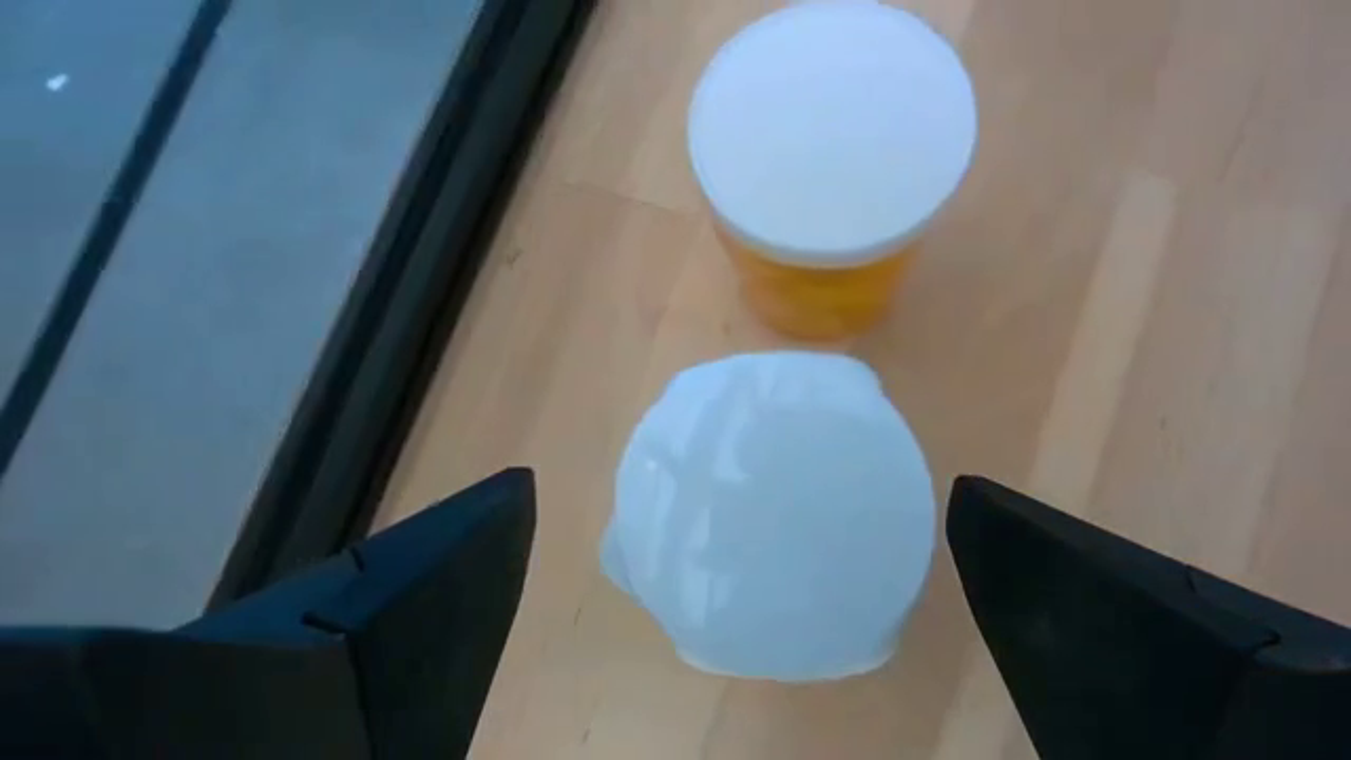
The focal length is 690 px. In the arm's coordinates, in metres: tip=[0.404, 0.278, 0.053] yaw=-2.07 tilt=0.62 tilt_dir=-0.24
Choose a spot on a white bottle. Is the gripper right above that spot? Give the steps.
White bottle: at (769, 537)
Where the gripper would land: (744, 504)
Offset right in the image ≈ 0.005 m
Offset up in the image ≈ -0.005 m
Image right, in the arm's axes = (cos(yaw), sin(yaw)) = (cos(-2.07), sin(-2.07)) = (-0.479, -0.878)
Image up, in the arm's axes = (-sin(yaw), cos(yaw)) = (0.878, -0.479)
Move = offset right × image right + offset up × image up = 0.005 × (-0.479, -0.878) + (-0.005) × (0.878, -0.479) = (-0.007, -0.002) m
New position = tip + move = (0.404, 0.278) + (-0.007, -0.002) = (0.397, 0.276) m
Length of the move = √((-0.007)² + (-0.002)²) = 0.007 m
Lined up (within 0.02 m)? 0.007 < 0.02, so yes
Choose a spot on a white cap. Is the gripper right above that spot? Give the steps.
White cap: at (830, 146)
Where the gripper would land: (744, 504)
Offset right in the image ≈ 0.016 m
Offset up in the image ≈ 0.056 m
Image right, in the arm's axes = (cos(yaw), sin(yaw)) = (cos(-2.07), sin(-2.07)) = (-0.479, -0.878)
Image up, in the arm's axes = (-sin(yaw), cos(yaw)) = (0.878, -0.479)
Move = offset right × image right + offset up × image up = 0.016 × (-0.479, -0.878) + 0.056 × (0.878, -0.479) = (0.042, -0.041) m
New position = tip + move = (0.404, 0.278) + (0.042, -0.041) = (0.446, 0.237) m
Length of the move = √(0.042² + (-0.041)²) = 0.059 m
Lined up (within 0.02 m)? 0.059 ≥ 0.02, so no
